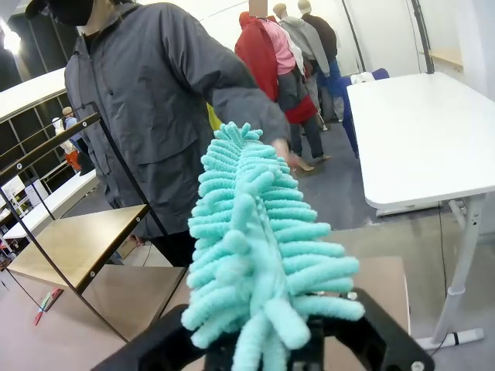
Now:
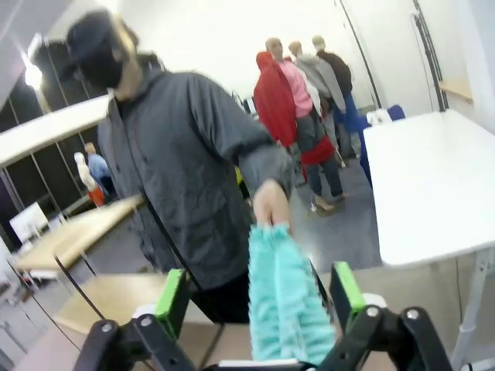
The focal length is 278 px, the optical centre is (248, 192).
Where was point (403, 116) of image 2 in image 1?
[387, 76]
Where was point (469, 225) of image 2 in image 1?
[463, 170]
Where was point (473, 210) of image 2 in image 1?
[466, 157]
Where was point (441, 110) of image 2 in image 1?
[428, 72]
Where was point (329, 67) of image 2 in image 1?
[315, 31]
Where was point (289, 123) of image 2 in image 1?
[270, 80]
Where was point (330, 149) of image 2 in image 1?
[312, 109]
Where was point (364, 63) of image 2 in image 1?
[351, 29]
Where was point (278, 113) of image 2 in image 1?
[260, 69]
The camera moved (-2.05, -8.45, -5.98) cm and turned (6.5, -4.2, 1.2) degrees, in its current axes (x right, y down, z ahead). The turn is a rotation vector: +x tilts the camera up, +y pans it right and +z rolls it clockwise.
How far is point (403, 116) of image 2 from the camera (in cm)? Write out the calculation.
Same point in image 1: (387, 76)
Lens distortion: too large to triangulate
Depth ≈ 195.4 cm
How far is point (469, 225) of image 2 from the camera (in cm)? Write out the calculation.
Same point in image 1: (463, 170)
Lens distortion: too large to triangulate
Depth ≈ 51.2 cm
